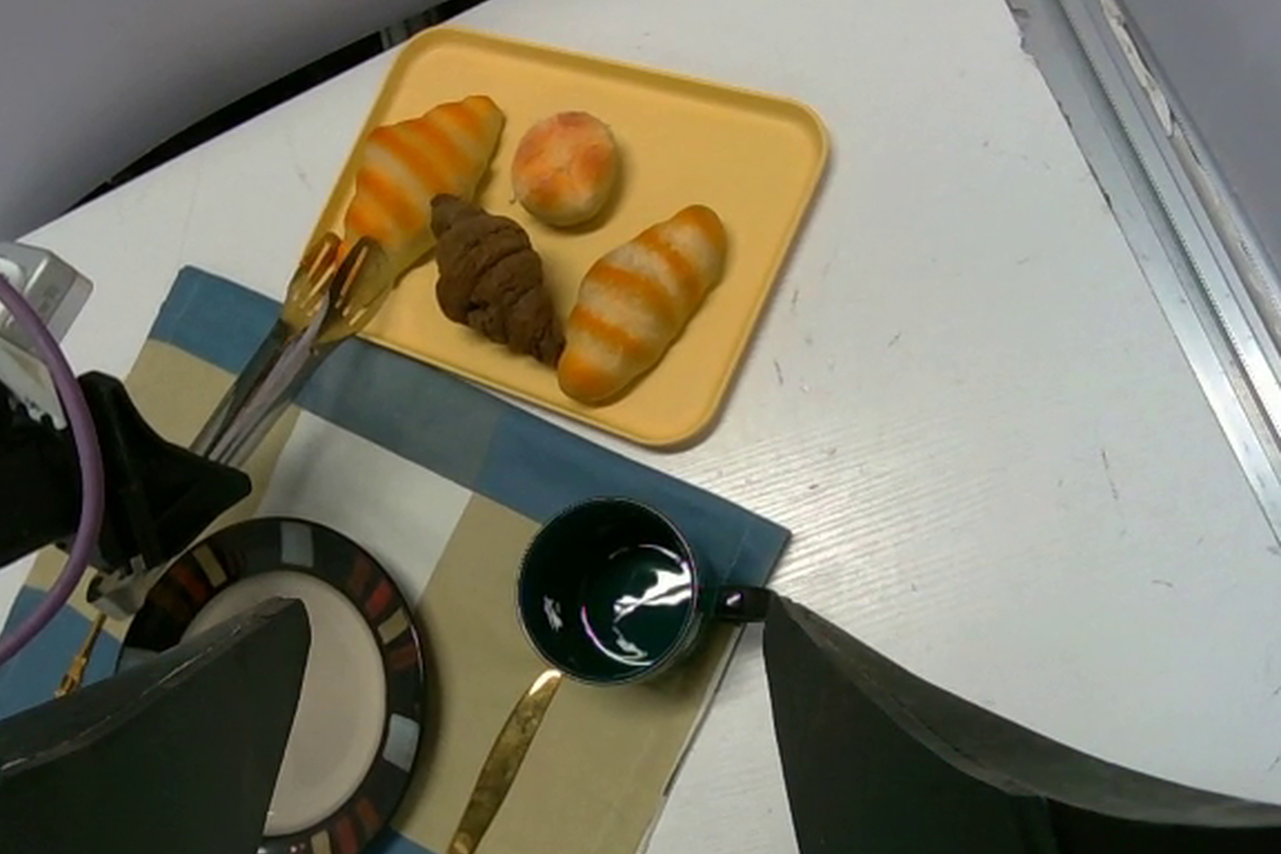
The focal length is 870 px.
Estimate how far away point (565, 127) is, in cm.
51.4
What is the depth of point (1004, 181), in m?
0.47
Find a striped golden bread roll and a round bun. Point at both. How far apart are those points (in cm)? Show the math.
Striped golden bread roll: at (641, 292), depth ≈ 48.1 cm
Round bun: at (565, 156), depth ≈ 51.1 cm
Difference in the image plane ≈ 9.8 cm
Depth difference = 51.1 - 48.1 = 3.0 cm
Distance = √(difference in the image plane² + depth difference²) = √(9.8² + 3.0²) = 10.2 cm
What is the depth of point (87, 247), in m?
0.67
